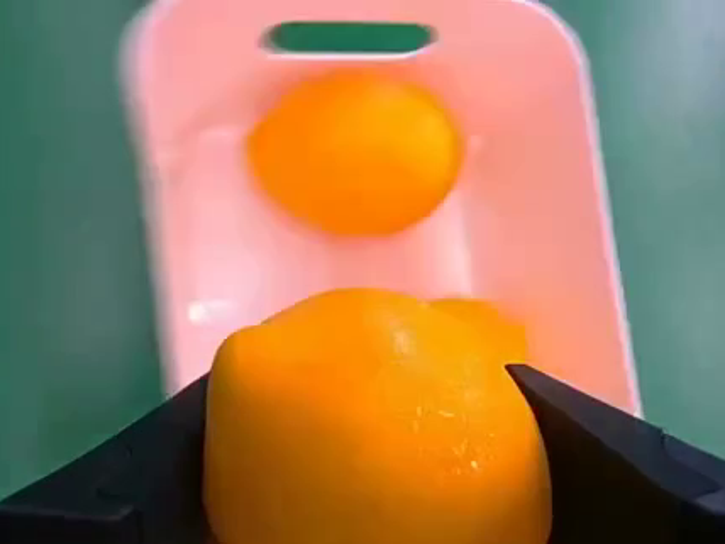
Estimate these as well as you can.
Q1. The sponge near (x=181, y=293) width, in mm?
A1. I don't see the sponge anywhere in the frame.

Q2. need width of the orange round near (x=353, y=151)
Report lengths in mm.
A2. Just about 69 mm.

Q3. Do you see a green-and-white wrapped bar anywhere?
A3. no

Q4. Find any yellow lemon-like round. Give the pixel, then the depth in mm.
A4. (x=376, y=449), 73 mm

